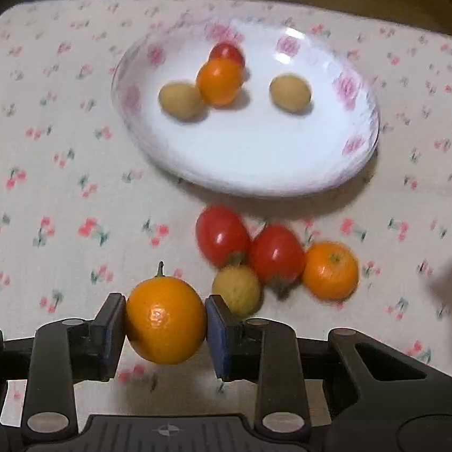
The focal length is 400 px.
Would the red tomato seen at (x=221, y=231) lead if the small orange seen at (x=164, y=315) and the red tomato seen at (x=221, y=231) got reeled in toward the camera together? Answer: no
In a nearest-first ordering of the small orange seen at (x=164, y=315) and the red tomato seen at (x=221, y=231) by distance from the camera, would placing the red tomato seen at (x=221, y=231) first be wrong or correct? Answer: wrong
